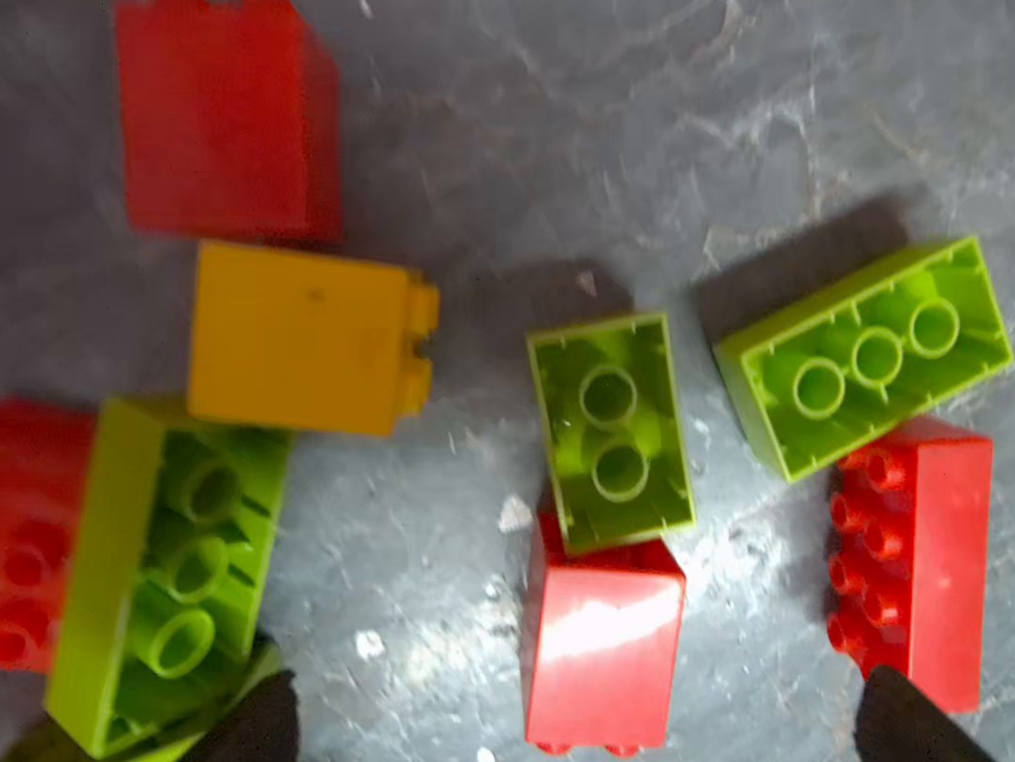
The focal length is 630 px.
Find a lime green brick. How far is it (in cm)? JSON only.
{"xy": [183, 480], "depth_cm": 12.8}
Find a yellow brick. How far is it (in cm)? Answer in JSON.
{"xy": [308, 329], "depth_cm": 12.4}
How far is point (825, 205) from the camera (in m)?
0.17
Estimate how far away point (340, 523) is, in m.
0.16
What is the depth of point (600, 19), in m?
0.15
